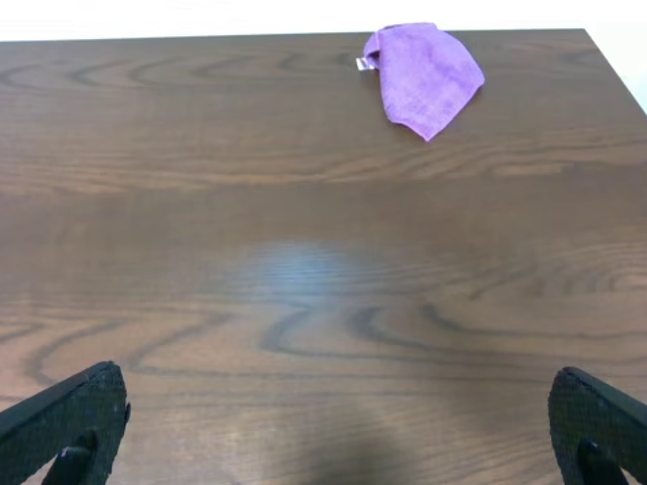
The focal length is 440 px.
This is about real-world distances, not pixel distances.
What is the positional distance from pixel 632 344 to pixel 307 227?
1.223 ft

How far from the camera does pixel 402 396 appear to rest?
1.372 ft

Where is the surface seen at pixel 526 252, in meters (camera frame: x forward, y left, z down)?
(0.509, -0.239, 0.012)

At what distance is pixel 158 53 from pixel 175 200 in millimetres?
327

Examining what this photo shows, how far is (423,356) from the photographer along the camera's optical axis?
44.0 cm

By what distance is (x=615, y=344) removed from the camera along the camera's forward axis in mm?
445

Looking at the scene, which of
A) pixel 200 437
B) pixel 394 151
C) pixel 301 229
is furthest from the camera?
pixel 394 151

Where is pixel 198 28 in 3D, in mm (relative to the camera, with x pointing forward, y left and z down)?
(766, 218, -375)

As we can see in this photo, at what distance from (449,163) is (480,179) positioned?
47 mm

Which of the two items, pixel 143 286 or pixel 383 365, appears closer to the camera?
pixel 383 365

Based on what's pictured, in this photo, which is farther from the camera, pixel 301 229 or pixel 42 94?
pixel 42 94

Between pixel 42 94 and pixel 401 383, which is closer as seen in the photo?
pixel 401 383

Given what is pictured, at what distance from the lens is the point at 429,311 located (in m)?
0.47

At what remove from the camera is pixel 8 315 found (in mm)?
467

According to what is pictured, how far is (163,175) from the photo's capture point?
1.890ft

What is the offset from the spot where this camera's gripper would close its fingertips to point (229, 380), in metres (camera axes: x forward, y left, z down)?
(0.334, 0.093, 0.100)

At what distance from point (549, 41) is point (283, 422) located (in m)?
0.76

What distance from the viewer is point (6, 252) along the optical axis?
1.675 ft

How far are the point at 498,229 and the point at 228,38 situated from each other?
1.809 feet

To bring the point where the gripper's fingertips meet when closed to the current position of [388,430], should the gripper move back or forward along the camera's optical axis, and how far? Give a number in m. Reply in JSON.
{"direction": "forward", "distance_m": 0.307}

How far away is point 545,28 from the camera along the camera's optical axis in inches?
30.85

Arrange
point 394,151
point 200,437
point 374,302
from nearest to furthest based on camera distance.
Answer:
point 200,437
point 374,302
point 394,151

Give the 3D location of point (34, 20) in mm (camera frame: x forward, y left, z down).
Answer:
(747, 492, -378)

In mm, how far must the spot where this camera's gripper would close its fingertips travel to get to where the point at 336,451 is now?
335

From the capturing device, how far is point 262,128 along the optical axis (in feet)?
2.05

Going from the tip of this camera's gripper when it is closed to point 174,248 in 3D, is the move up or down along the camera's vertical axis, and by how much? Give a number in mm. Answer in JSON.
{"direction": "up", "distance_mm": 27}

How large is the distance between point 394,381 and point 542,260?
0.758 feet
